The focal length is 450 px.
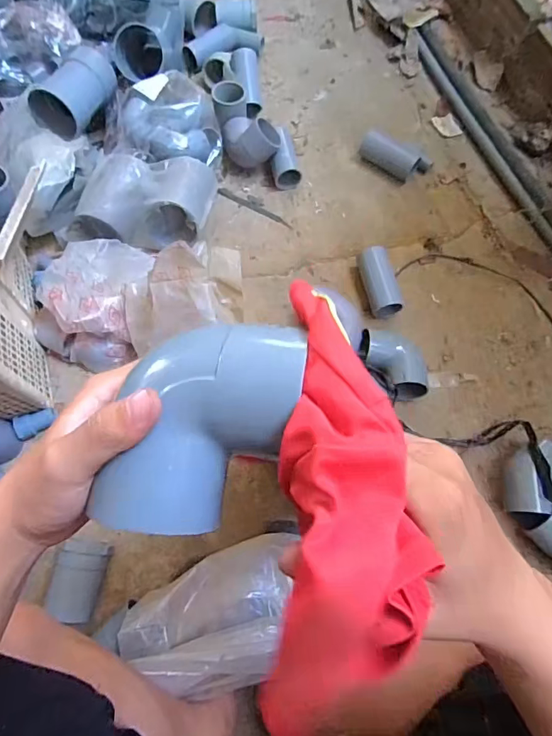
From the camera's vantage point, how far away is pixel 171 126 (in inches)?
33.20

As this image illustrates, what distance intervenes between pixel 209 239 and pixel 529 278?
61.4 centimetres

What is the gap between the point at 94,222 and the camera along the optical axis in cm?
76.4

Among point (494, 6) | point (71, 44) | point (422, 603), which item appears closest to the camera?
point (422, 603)

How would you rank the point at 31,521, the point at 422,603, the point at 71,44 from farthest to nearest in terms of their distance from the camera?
the point at 71,44
the point at 31,521
the point at 422,603

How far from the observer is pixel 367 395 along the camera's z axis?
0.614 feet

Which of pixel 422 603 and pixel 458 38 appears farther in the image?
pixel 458 38

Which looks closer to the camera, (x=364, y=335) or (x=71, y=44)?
(x=364, y=335)

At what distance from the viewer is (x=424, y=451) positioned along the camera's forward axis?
0.685ft

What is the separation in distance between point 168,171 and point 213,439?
72.7cm

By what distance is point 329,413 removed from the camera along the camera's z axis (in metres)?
0.188

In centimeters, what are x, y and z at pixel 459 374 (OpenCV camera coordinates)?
(31.6, 1.0, 78.9)

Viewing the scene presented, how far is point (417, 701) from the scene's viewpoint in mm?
355

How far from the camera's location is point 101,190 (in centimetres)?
78.1

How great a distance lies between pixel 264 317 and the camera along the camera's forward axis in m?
0.814

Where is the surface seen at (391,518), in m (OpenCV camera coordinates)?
(0.044, 0.057, 0.174)

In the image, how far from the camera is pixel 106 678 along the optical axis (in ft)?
1.172

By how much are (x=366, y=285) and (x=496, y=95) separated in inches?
25.03

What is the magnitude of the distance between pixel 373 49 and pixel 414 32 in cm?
10.6

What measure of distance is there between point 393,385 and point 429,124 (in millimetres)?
665

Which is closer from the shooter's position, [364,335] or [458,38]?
[364,335]

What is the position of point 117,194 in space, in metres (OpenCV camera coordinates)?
(-0.278, -0.305, 0.772)

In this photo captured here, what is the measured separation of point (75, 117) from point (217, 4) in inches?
19.48
